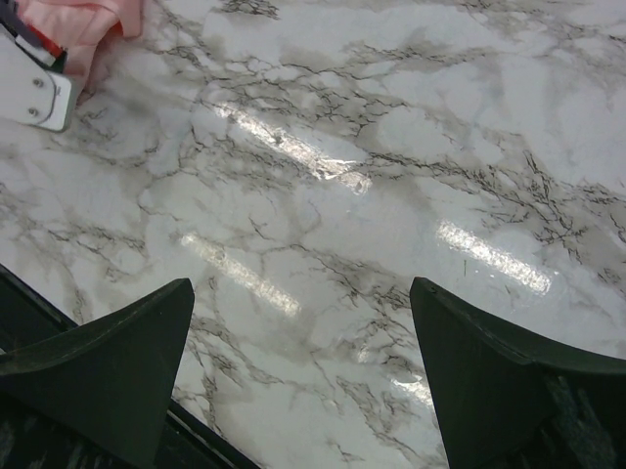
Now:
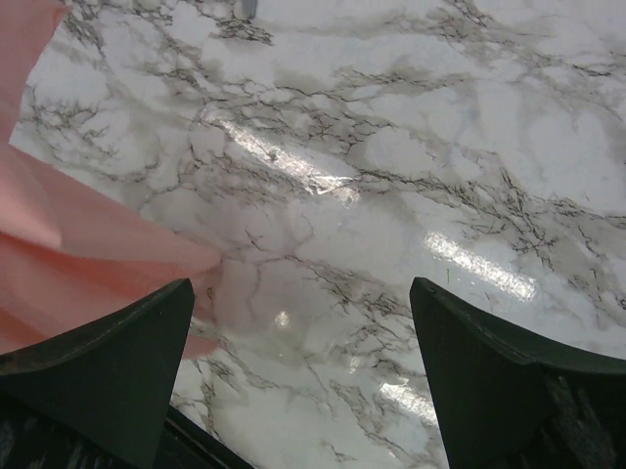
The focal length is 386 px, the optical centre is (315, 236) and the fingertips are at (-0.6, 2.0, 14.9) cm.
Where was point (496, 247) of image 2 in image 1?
[518, 237]
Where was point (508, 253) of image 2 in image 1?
[531, 244]
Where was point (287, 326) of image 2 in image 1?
[292, 319]
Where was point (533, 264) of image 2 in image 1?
[559, 256]
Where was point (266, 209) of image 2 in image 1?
[270, 195]
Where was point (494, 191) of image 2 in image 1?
[517, 177]
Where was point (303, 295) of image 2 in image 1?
[309, 286]
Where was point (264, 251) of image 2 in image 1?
[268, 240]
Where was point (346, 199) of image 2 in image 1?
[356, 185]
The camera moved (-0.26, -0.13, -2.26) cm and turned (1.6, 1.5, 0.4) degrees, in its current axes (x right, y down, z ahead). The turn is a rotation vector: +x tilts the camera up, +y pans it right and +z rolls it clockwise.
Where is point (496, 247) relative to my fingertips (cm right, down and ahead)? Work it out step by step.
In image 1: (518, 237)
Lens distortion: small
Corrected for the turn = (518, 237) rotated by (-1.6, -1.5, -0.4) degrees = (505, 246)
Disparity in x = 505 - 496 = 9 px, too small to triangulate
Depth by eye ≈ 33.8 cm
Right of the camera ≈ 16.0 cm
Down from the camera ≈ 1.0 cm
Offset = (right, down, depth) - fingertips = (16.0, 1.0, 33.8) - (-0.6, 2.0, 14.9) = (16.6, -1.0, 18.9) cm
Would closing now pinch that exact spot? no
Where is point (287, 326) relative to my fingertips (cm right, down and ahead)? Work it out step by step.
In image 1: (292, 319)
Lens distortion: small
Corrected for the turn = (292, 319) rotated by (-1.6, -1.5, -0.4) degrees = (282, 331)
Disparity in x = 282 - 287 = -5 px, too small to triangulate
Depth by eye ≈ 37.4 cm
Right of the camera = (x - centre x) * depth / focal length = (287 - 315) * 37.4 / 386 = -2.7 cm
Down from the camera = (y - centre y) * depth / focal length = (326 - 236) * 37.4 / 386 = 8.7 cm
Offset = (right, down, depth) - fingertips = (-2.7, 8.7, 37.4) - (-0.6, 2.0, 14.9) = (-2.1, 6.7, 22.5) cm
Would closing now pinch that exact spot? no
